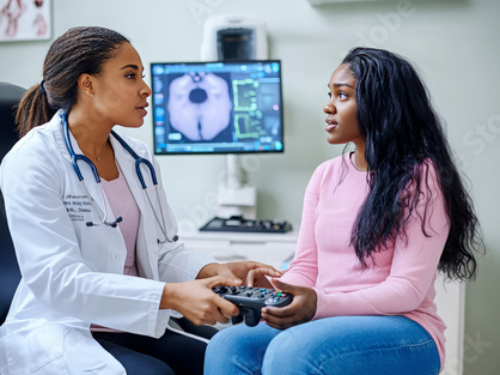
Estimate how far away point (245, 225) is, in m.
2.424
